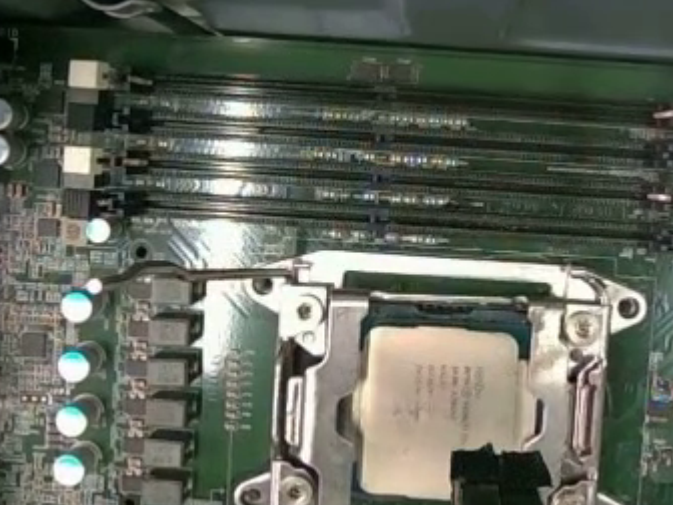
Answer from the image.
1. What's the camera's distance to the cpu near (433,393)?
20.2 centimetres
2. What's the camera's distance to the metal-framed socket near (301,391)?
20.8 centimetres
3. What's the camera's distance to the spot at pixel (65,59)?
21.4 centimetres
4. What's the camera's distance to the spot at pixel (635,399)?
20.4 centimetres
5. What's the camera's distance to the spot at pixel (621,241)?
19.7 centimetres
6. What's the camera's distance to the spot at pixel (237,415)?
21.8 centimetres
